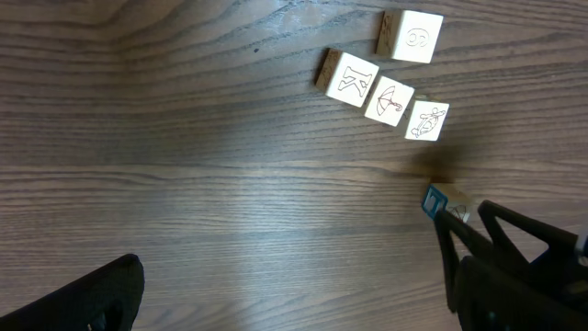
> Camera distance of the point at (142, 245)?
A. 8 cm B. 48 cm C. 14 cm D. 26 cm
D
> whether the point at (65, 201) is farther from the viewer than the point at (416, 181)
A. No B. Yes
A
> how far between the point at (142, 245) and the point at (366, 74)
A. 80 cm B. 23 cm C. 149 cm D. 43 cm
B
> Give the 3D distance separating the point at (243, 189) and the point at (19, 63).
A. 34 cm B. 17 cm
B
